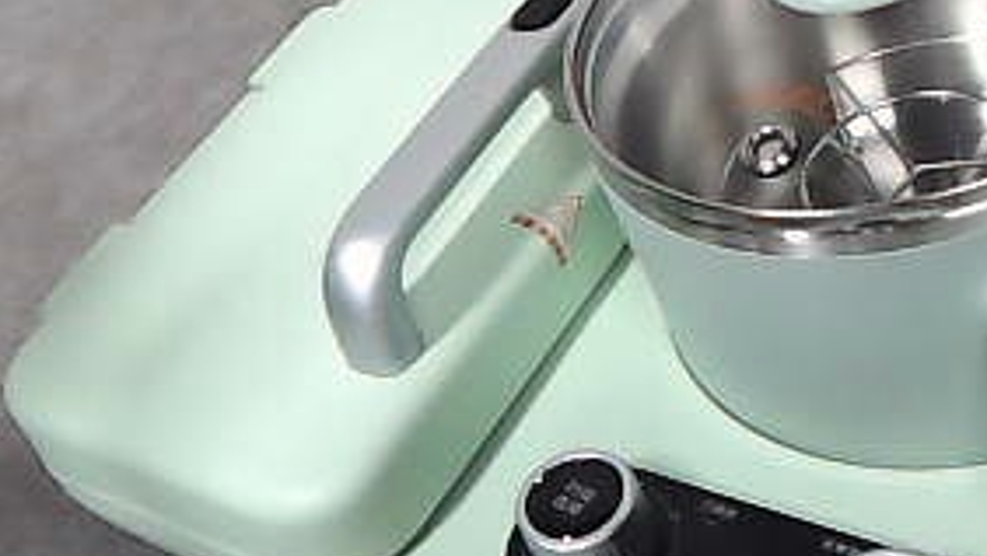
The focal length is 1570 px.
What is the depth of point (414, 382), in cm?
43.3
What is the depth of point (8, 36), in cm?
87.9
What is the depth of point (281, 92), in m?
0.564
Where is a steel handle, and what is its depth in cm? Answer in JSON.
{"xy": [369, 309], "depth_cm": 42.7}
